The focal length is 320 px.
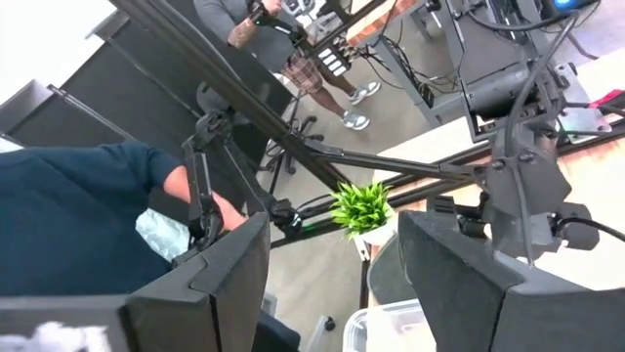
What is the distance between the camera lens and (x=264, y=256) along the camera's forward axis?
0.094 meters

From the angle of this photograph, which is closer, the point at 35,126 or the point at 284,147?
the point at 284,147

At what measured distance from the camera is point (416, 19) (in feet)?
8.266

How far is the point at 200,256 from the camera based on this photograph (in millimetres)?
73

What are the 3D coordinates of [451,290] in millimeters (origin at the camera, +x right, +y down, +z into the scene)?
(34, 28, 75)

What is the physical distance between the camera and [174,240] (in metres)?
2.271

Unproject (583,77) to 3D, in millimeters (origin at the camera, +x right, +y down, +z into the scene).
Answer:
(499, -178, 573)

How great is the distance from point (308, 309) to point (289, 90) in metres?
2.333

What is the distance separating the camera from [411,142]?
80.7 centimetres

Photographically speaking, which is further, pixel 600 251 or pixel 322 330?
pixel 322 330

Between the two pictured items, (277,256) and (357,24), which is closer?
(357,24)

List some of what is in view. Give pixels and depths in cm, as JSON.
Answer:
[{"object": "table", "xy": [449, 149], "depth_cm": 70.4}]

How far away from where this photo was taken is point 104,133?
6.811ft

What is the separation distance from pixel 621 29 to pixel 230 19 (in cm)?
202.7

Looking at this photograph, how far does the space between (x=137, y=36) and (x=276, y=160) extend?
164.5 cm

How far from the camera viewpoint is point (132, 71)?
2356 millimetres

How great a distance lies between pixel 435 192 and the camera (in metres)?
0.659

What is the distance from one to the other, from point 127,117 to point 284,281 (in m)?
1.589
